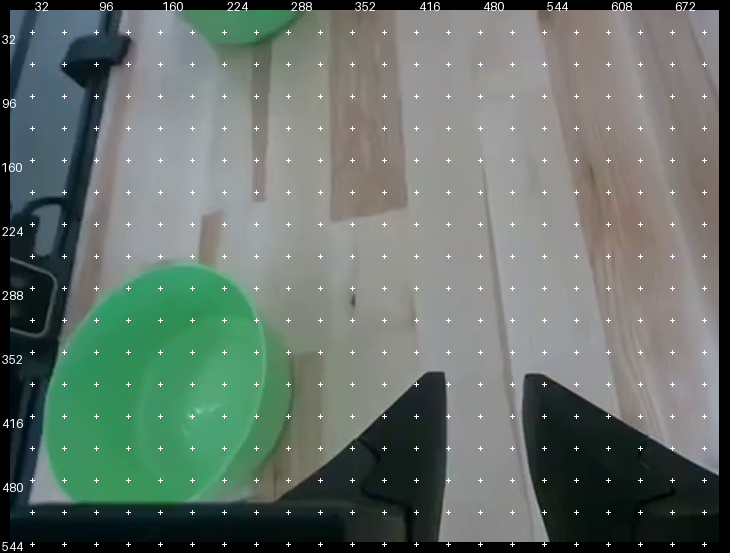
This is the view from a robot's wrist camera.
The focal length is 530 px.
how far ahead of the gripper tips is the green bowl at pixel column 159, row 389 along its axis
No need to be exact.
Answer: 6 in ahead.
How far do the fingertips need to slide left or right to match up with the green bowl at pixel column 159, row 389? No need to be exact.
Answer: It comes to 6 in left.
